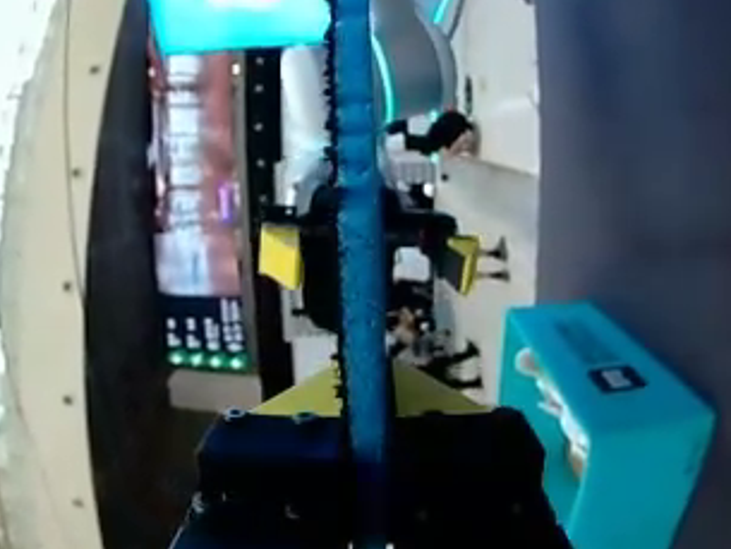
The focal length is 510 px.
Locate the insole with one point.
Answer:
(348, 159)

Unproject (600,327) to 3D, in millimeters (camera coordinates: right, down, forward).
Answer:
(314, 83, 635)

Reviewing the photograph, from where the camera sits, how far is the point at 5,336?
4.910 metres

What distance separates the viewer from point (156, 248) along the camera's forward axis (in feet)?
21.781

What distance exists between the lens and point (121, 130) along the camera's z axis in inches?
215.41

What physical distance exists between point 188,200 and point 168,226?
18.78 inches

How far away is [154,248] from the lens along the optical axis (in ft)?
21.781

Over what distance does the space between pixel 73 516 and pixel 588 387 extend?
6.838m

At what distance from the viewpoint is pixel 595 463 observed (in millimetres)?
400

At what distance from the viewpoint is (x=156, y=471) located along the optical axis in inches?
265.17

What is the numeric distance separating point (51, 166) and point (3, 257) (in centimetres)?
124.4

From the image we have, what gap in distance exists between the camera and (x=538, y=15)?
0.868 m

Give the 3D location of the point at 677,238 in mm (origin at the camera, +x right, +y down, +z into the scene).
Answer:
(335, -23, 475)

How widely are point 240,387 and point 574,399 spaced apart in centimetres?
747.8

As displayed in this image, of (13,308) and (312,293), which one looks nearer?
(312,293)

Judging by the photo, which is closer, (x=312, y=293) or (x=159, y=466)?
(x=312, y=293)

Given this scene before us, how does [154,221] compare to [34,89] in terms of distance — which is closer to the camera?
[34,89]

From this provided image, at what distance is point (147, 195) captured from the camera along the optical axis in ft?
20.549
